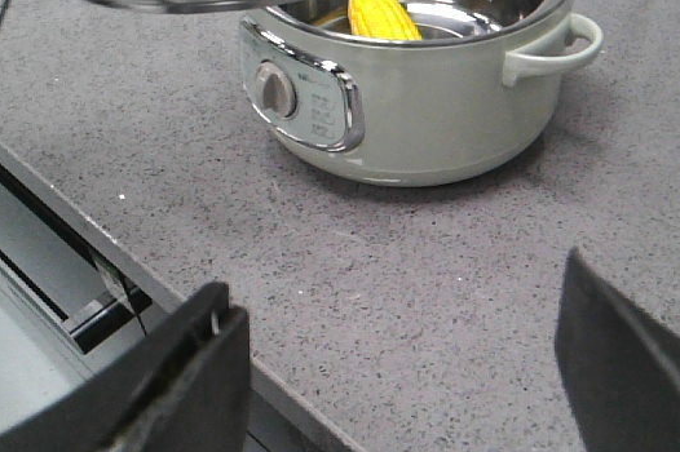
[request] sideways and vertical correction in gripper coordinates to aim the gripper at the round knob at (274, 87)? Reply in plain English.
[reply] In the gripper's own frame, pointing the fingers straight at the round knob at (274, 87) calls for a shift of 79 millimetres to the left and 38 millimetres down.
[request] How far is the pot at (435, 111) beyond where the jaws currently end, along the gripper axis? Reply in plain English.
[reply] The forward distance from the fingertips along the gripper's axis to the pot at (435, 111) is 288 millimetres.
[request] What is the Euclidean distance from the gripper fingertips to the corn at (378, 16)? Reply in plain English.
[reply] Measured from the fingertips, the corn at (378, 16) is 391 millimetres away.
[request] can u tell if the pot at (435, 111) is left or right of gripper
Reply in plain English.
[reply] Relative to my fingers, the pot at (435, 111) is on my right.
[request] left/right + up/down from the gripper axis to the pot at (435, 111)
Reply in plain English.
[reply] Aligning the claw with the pot at (435, 111) in the end effector's frame takes 26 millimetres to the right and 48 millimetres down.
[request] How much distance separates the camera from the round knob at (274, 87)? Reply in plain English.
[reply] Measured from the camera, the round knob at (274, 87) is 418 millimetres away.
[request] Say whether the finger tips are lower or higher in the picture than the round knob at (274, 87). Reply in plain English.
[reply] The finger tips are lower in the picture.
